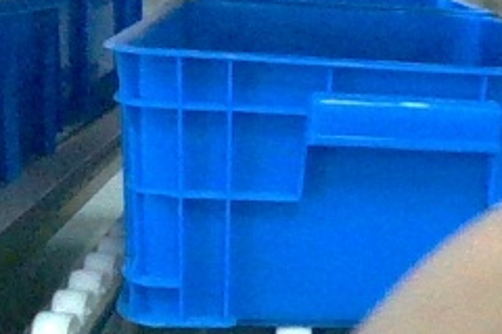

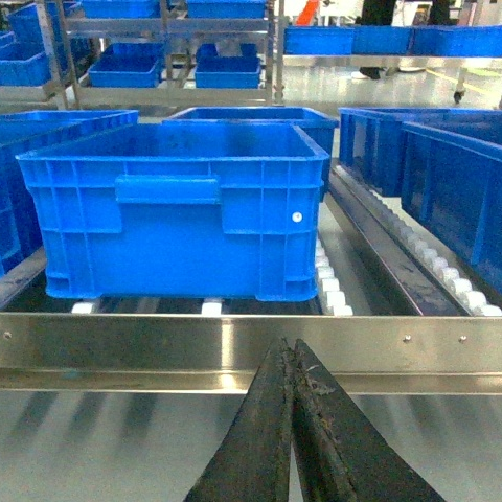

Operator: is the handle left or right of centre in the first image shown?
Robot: Right
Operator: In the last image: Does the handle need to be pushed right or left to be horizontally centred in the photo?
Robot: Right
